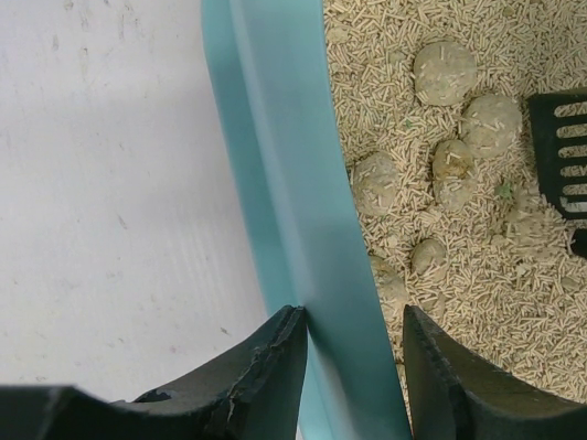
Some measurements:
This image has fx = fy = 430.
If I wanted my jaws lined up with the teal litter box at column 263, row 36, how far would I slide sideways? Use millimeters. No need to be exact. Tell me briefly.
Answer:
23 mm to the left.
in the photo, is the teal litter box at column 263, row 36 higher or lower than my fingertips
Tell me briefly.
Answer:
The teal litter box at column 263, row 36 is higher in the photo.
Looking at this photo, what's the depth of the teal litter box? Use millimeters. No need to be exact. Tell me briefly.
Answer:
Looks like 105 mm.
